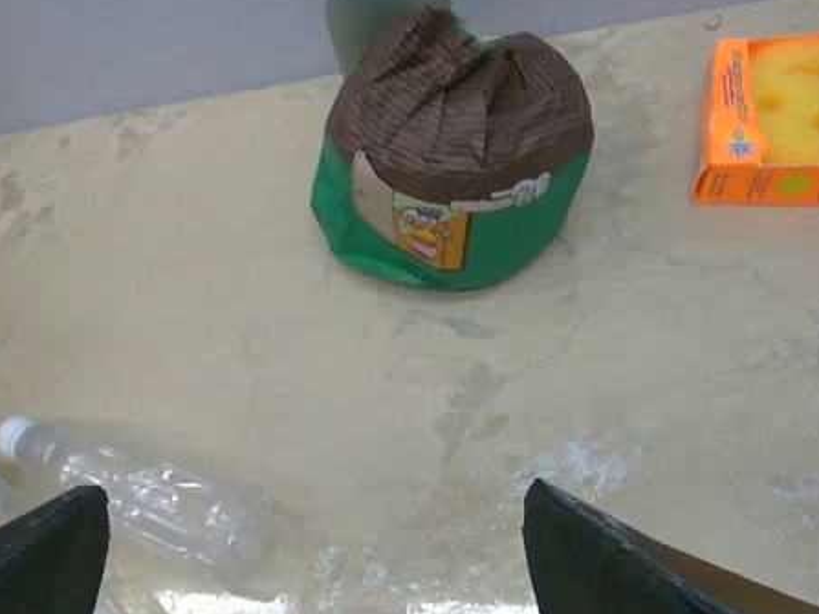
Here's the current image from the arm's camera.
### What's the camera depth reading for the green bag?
0.397 metres

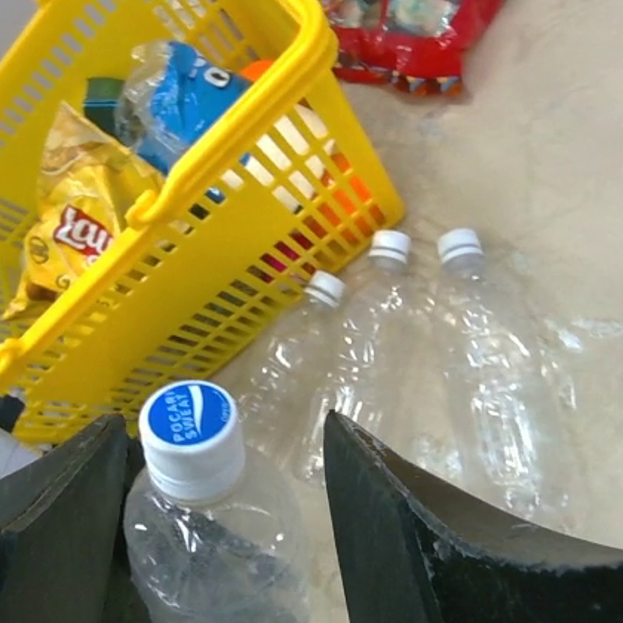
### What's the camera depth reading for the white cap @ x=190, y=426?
0.168 metres

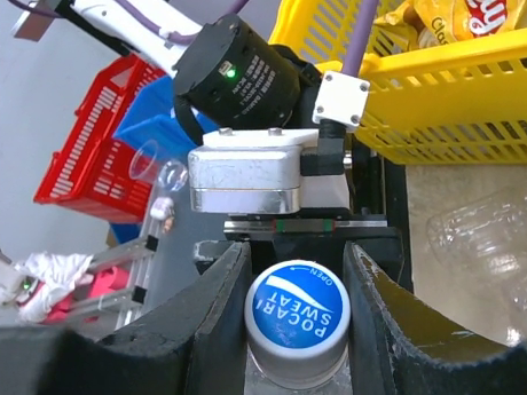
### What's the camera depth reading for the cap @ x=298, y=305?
0.113 metres

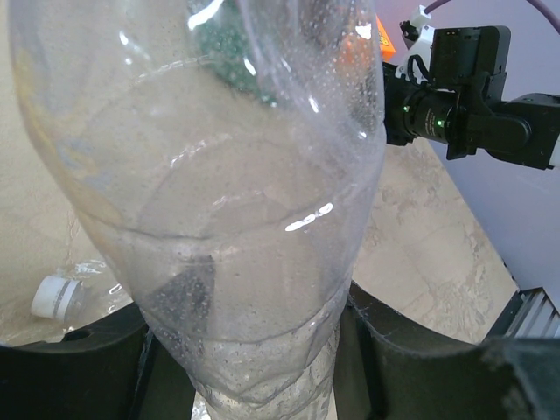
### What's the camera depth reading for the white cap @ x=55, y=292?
0.250 metres

